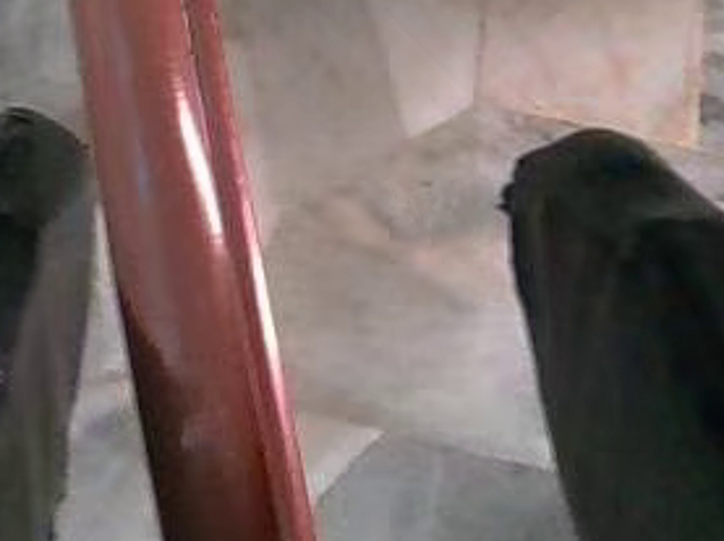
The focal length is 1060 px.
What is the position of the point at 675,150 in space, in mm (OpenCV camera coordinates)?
(273, -108, 968)

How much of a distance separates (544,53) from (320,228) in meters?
0.269

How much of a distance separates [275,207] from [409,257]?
4.67 inches

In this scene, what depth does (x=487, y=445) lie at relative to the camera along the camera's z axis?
0.867 metres

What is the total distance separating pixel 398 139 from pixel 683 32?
0.293 meters

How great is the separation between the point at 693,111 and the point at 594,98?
0.294 ft

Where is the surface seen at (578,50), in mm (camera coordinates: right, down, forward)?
(196, -201, 981)

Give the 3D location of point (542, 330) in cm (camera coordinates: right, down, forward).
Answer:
(1.5, 0.5, 9.5)

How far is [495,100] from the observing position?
0.955 metres

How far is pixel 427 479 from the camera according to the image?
0.853 metres

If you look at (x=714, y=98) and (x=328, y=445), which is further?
(x=714, y=98)

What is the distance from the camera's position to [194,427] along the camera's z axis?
91mm

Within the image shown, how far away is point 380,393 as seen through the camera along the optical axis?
34.14 inches

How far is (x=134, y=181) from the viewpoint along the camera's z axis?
3.69 inches

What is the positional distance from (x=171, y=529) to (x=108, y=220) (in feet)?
0.089

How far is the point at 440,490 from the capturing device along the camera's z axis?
852mm

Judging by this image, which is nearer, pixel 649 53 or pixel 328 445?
pixel 328 445

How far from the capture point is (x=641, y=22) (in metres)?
1.000

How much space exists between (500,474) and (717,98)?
0.399 metres

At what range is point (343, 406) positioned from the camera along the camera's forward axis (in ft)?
2.824
